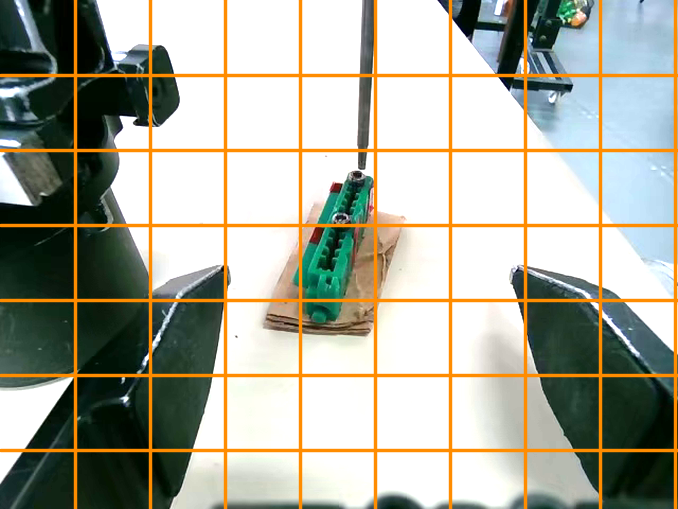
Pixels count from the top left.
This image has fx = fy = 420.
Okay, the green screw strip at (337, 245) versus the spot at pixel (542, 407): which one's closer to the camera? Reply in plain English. Between the spot at pixel (542, 407) and the green screw strip at (337, 245), the nearer to the camera turns out to be the spot at pixel (542, 407).
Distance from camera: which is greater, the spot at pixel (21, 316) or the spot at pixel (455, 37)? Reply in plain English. Of the pair the spot at pixel (21, 316) and the spot at pixel (455, 37), the one farther out is the spot at pixel (455, 37).
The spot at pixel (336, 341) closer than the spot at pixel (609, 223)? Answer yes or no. yes
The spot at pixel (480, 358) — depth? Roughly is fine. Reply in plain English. In camera coordinates, the spot at pixel (480, 358) has a depth of 97 mm.
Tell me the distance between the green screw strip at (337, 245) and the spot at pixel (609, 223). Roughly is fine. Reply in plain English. The distance of the green screw strip at (337, 245) from the spot at pixel (609, 223) is about 93 mm.
